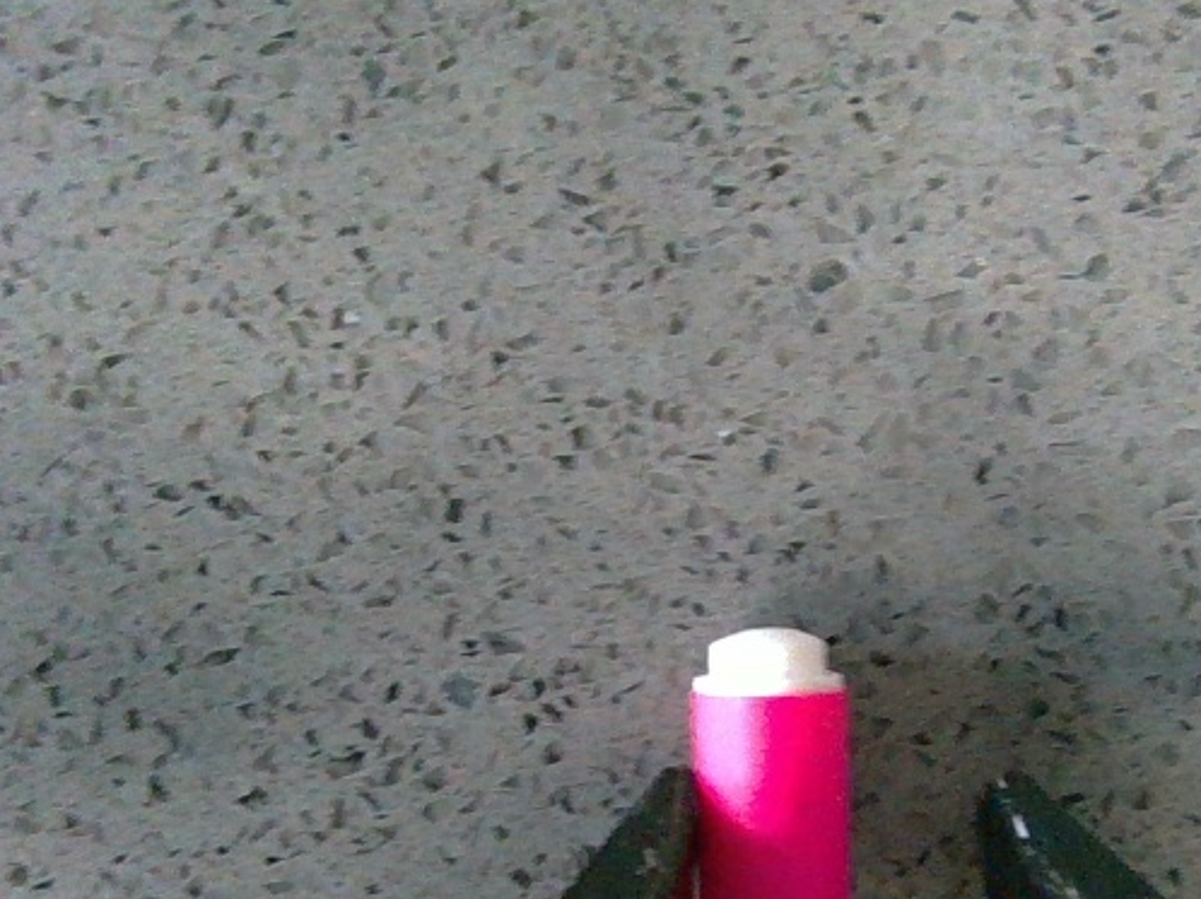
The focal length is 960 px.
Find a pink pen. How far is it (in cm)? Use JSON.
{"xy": [770, 704], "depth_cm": 8.7}
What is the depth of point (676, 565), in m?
0.104
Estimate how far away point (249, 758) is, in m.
0.103
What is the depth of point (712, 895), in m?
0.090
